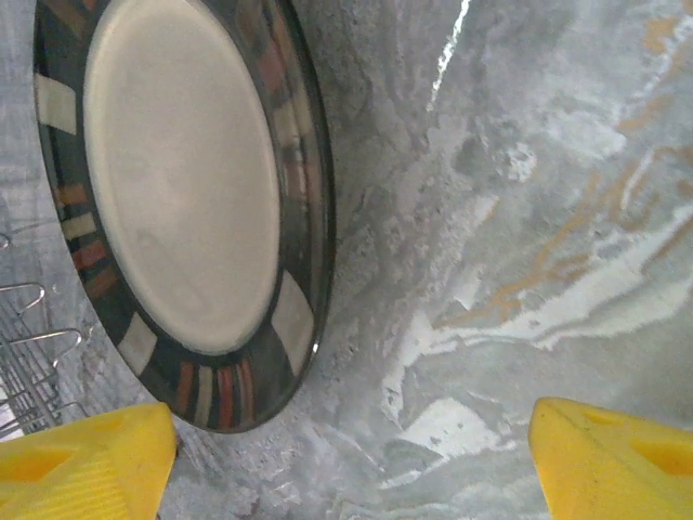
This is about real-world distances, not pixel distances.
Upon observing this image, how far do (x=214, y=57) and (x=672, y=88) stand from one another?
15.2 centimetres

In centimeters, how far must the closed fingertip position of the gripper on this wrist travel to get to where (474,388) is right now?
5.1

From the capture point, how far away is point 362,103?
0.13 m

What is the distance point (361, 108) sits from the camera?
5.17 inches

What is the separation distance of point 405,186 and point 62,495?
0.11m

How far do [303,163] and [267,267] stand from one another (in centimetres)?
6.6

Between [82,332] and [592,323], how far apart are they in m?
0.40

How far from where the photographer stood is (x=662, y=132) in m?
0.09

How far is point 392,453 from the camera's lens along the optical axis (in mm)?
158

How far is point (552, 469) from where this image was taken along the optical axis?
86 mm

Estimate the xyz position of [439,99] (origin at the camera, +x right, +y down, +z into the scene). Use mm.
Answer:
(25, -44, 115)

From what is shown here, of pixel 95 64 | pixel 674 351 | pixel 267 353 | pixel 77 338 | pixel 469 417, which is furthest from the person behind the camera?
pixel 77 338

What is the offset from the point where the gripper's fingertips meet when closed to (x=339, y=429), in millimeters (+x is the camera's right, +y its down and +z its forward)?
(-5, 34, 81)

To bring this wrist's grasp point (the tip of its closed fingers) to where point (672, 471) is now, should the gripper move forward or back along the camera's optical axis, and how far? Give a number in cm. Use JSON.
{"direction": "back", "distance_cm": 2.2}

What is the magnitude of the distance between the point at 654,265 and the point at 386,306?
0.250ft

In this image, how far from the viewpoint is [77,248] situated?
0.832ft

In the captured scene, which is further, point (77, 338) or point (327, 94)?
point (77, 338)

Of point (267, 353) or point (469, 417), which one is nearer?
point (469, 417)

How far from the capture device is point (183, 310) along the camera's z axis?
0.724 feet

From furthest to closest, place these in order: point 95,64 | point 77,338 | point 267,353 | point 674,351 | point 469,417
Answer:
point 77,338 > point 95,64 > point 267,353 > point 469,417 > point 674,351

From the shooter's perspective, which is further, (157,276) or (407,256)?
(157,276)

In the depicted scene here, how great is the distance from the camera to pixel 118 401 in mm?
347

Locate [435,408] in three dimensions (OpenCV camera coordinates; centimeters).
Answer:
(2.9, 4.9, 14.0)

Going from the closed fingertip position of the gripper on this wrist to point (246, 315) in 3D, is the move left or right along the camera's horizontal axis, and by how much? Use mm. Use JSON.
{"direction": "left", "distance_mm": 45}

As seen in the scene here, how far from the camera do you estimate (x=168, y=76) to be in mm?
192

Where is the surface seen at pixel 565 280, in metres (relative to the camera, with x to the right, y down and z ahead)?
(0.054, 0.005, 0.105)
